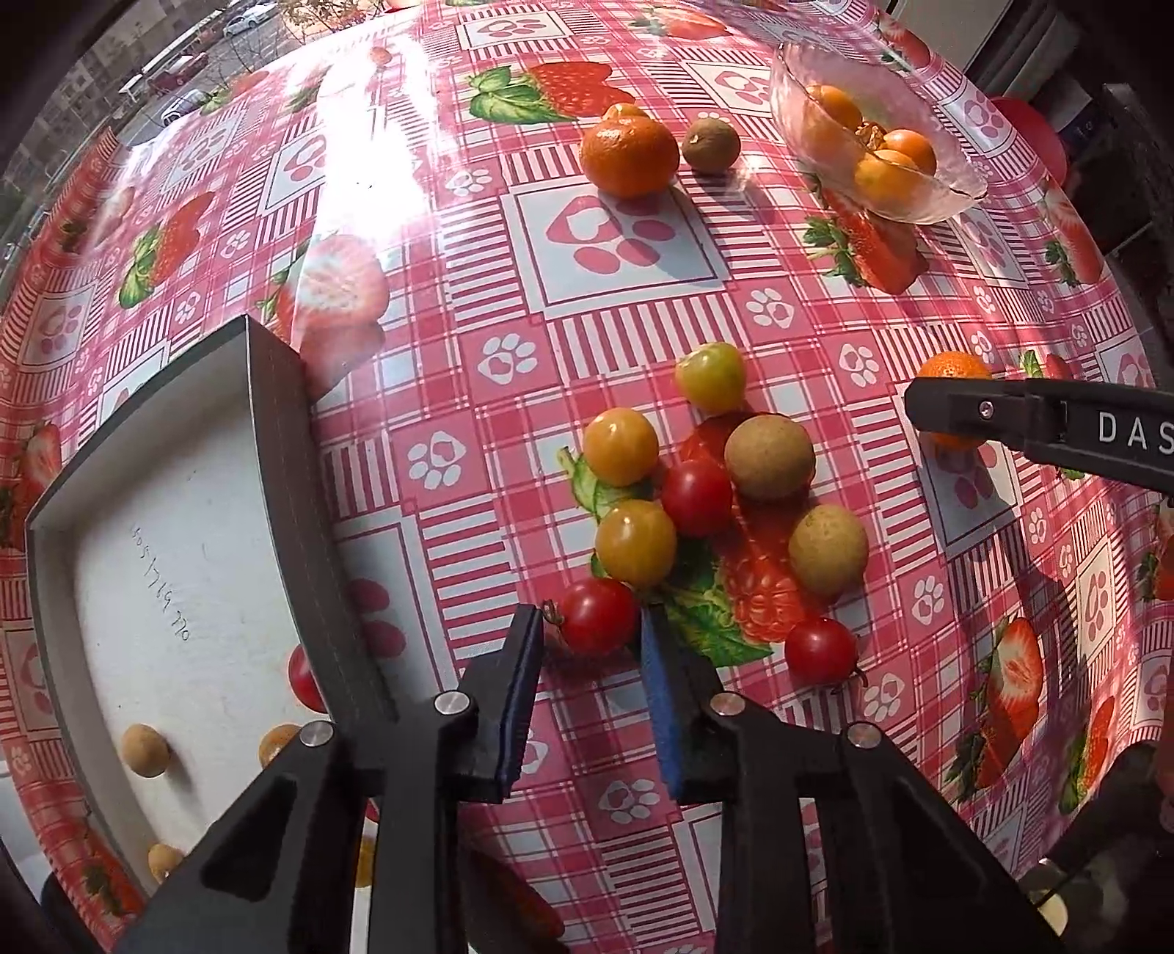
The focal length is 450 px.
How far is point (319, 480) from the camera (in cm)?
13.0
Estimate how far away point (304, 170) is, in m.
0.152
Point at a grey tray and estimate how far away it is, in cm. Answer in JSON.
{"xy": [284, 471], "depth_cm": 10.7}
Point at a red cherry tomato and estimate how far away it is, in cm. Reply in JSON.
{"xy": [598, 614], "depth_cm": 11.3}
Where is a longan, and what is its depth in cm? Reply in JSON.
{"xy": [709, 144], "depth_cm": 13.9}
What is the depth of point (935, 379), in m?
0.113
